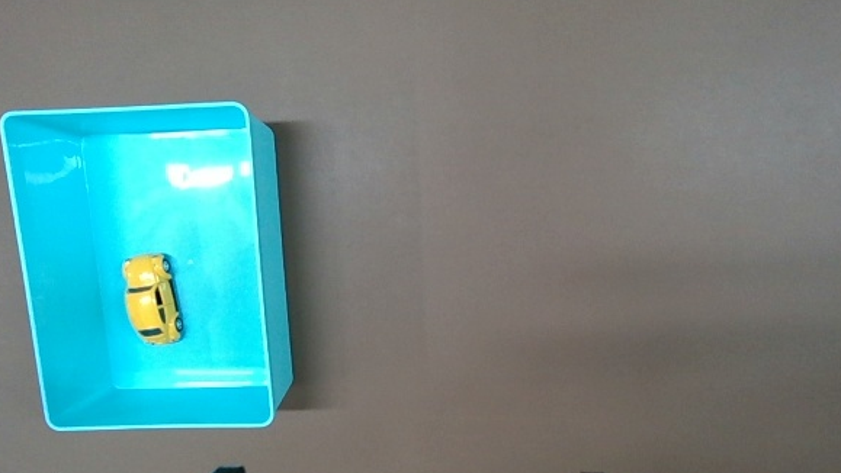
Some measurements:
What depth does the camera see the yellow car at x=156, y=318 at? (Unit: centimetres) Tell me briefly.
Looking through the camera, the yellow car at x=156, y=318 is about 63.0 cm away.
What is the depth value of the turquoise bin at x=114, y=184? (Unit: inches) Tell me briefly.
The turquoise bin at x=114, y=184 appears at a camera distance of 25.1 in.
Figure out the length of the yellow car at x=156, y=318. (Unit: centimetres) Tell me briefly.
Lengthwise, the yellow car at x=156, y=318 comes in at around 10.0 cm.
